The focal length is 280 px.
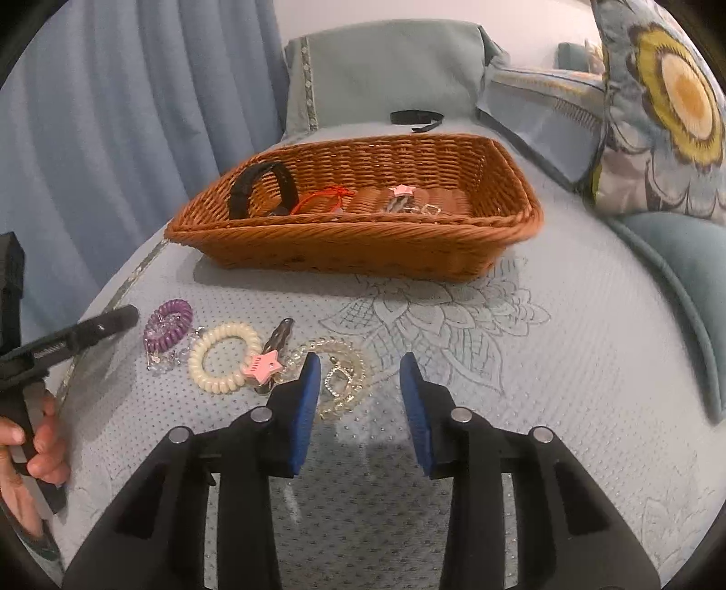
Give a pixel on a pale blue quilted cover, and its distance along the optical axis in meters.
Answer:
(567,363), 0.130 meters

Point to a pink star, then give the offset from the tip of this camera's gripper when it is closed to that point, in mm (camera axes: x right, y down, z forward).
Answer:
(267, 363), offset (-54, 2, 17)

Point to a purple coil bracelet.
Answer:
(167, 325)

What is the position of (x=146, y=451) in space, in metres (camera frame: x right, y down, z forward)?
(-0.139, 0.101, 0.118)

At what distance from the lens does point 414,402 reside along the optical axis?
0.294 ft

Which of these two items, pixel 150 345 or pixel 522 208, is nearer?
pixel 522 208

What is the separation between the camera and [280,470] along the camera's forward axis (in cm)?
6.1

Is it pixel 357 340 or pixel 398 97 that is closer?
pixel 357 340

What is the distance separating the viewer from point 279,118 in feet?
3.246

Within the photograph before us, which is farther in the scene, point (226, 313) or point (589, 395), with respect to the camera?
point (226, 313)

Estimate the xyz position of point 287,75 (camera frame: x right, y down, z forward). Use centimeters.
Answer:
(-33.9, -99.8, 94.8)

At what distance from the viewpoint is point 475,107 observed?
31.17 inches

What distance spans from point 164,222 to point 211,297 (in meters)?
0.543

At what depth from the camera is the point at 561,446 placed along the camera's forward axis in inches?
2.16

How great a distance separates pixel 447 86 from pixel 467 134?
2.692ft

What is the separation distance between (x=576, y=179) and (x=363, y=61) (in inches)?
35.83

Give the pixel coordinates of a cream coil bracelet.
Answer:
(223,359)

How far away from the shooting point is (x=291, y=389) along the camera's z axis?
9.3 cm

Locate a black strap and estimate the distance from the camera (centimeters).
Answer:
(415, 118), 78.3 centimeters

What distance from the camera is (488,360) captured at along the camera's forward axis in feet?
0.465

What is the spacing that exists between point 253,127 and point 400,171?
2.768 ft

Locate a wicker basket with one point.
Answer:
(354, 245)

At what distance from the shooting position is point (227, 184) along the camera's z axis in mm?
265
